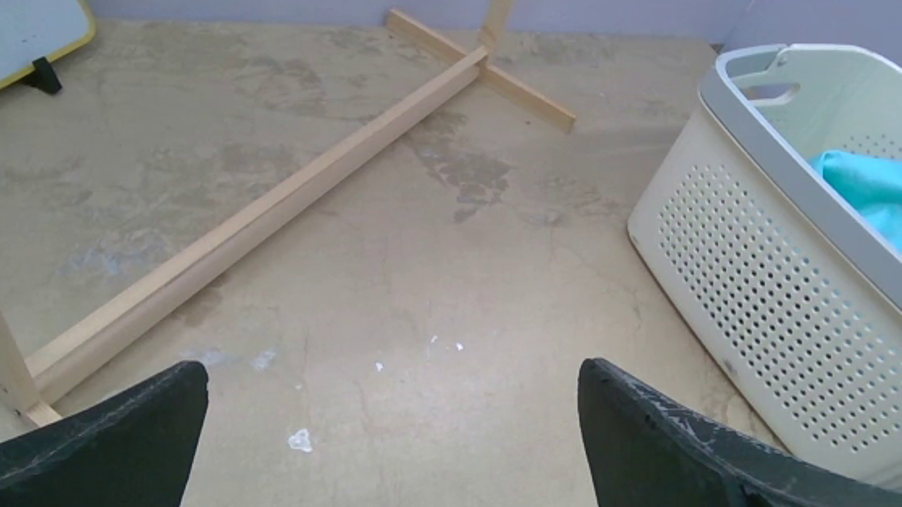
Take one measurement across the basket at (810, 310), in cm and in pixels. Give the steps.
Actual size ≈ 35.2 cm
Edge pixels: (781, 46), (781, 439)
Apparent size = 439 - 46 = 393 px
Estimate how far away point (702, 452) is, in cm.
8.9
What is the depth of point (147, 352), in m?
0.45
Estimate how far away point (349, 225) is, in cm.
57.1
